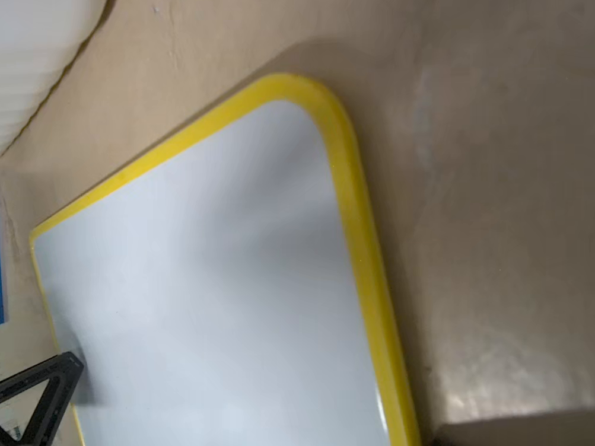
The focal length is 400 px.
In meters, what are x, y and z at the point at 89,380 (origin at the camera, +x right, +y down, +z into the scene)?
(-0.150, 0.105, 0.261)

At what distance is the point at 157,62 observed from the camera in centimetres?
14.4

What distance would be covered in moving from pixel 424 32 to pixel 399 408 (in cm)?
8.0

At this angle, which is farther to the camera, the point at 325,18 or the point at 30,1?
the point at 30,1

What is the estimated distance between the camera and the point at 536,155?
81 millimetres

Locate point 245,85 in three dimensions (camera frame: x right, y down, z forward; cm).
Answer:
(-1.6, -3.7, 11.9)

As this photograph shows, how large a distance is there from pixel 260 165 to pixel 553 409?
0.278 feet

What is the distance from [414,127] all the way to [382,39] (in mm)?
19

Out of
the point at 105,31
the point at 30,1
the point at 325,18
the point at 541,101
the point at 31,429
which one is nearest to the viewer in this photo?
the point at 541,101

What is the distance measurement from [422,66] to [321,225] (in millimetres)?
40

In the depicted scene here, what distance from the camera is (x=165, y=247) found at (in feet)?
0.508

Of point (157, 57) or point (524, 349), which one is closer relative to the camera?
point (524, 349)

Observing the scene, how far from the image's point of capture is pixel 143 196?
16.1 cm

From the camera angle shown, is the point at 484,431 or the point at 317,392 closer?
the point at 484,431

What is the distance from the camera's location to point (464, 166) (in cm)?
8.8

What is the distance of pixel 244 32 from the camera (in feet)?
0.381

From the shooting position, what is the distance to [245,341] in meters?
0.130

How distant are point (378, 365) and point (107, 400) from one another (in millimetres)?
212

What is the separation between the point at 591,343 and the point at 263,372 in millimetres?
83

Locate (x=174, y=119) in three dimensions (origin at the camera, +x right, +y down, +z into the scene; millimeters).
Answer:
(-46, -35, 143)

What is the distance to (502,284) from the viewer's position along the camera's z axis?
8.8 cm

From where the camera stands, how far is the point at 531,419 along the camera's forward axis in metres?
0.088

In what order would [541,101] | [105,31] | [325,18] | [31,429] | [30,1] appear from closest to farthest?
[541,101] < [325,18] < [30,1] < [105,31] < [31,429]
